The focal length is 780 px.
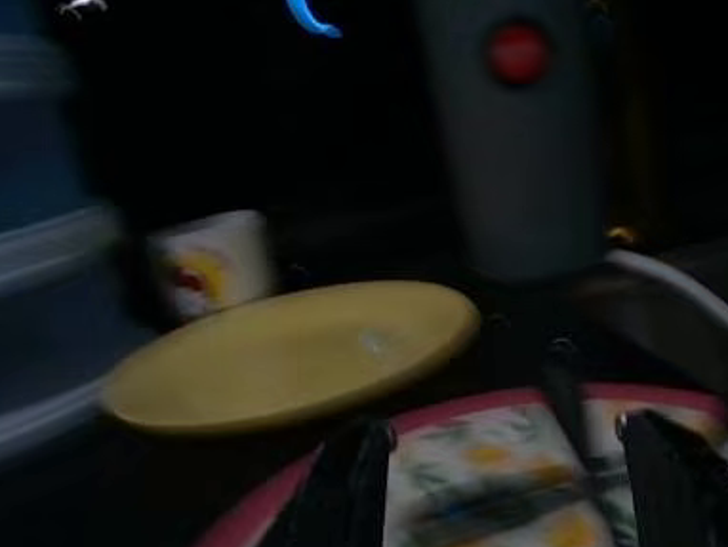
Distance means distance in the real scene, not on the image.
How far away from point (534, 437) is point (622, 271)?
279mm

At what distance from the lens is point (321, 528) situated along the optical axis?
0.08 metres

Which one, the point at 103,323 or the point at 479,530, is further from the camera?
the point at 103,323

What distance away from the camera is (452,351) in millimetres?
419

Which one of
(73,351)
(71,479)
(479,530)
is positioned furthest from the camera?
(73,351)

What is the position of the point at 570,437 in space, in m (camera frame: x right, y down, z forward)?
(0.077, 0.061, 0.281)

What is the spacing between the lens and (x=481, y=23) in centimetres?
49.5

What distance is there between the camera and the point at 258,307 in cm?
55.6

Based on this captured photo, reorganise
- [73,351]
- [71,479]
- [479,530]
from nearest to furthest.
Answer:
[479,530] < [71,479] < [73,351]

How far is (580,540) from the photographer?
0.23 m

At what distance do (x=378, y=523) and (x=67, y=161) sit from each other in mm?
476

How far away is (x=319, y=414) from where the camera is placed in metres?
0.38

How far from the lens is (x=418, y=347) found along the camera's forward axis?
0.44 metres

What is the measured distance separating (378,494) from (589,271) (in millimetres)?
461

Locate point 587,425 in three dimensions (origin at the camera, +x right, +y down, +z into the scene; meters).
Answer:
(0.085, 0.058, 0.285)

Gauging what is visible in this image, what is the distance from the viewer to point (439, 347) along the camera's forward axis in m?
0.41

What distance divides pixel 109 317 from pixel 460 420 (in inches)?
11.86

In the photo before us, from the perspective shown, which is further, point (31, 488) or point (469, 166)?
point (469, 166)

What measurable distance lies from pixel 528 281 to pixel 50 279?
301 millimetres

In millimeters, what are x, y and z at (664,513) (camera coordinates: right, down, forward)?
(37, 29, 90)

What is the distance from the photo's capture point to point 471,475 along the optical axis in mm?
279

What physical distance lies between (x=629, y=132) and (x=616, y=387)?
0.30 metres
